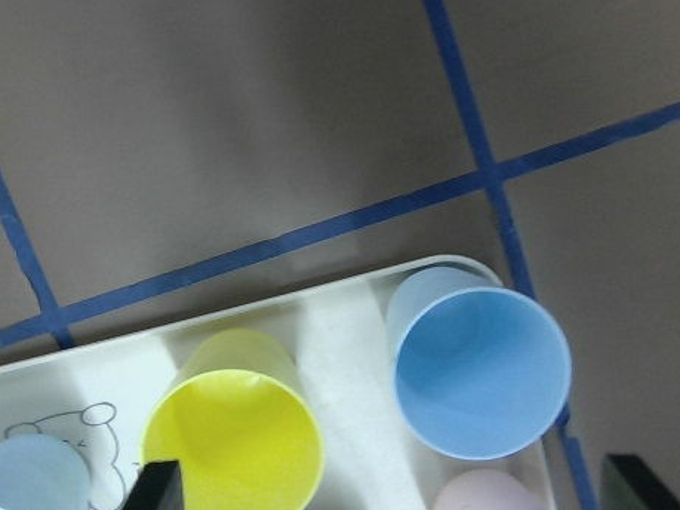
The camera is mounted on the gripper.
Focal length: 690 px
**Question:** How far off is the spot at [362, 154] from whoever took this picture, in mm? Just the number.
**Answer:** 335

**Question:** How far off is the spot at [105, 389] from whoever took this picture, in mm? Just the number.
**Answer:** 343

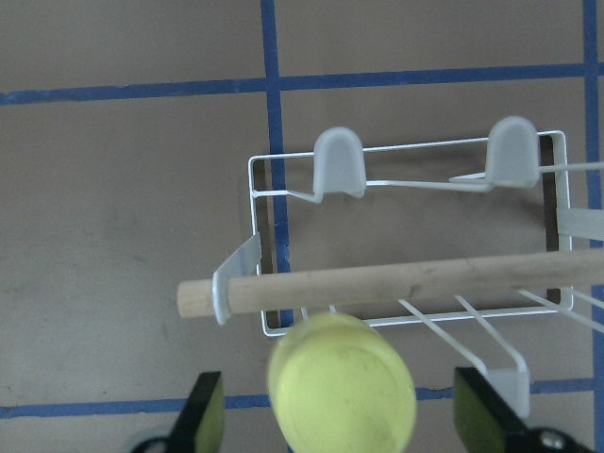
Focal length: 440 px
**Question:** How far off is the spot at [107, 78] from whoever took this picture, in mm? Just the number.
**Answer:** 323

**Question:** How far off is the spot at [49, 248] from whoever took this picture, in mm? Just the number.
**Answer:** 330

